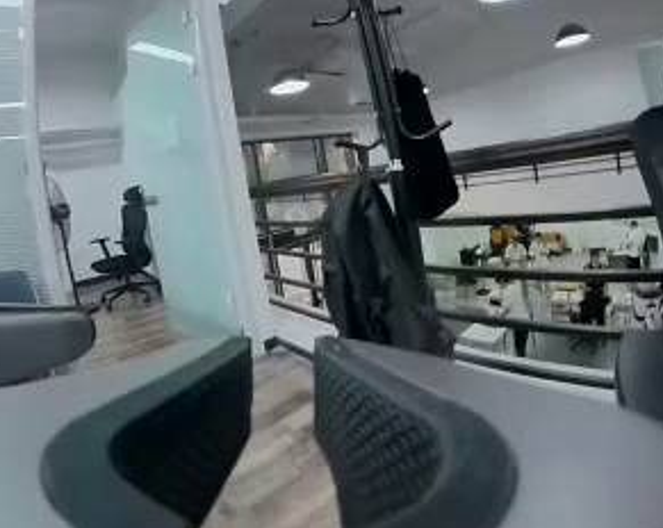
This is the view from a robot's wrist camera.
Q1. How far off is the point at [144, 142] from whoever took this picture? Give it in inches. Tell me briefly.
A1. The depth of the point at [144, 142] is 86.6 in.

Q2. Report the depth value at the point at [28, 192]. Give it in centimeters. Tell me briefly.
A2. The distance between the lens and the point at [28, 192] is 115.7 cm.

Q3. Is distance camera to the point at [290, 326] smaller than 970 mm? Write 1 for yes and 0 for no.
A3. 0

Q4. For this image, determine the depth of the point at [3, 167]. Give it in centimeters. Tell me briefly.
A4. From the lens, the point at [3, 167] is about 106.4 cm away.

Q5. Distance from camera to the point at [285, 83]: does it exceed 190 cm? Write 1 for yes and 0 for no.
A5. 1

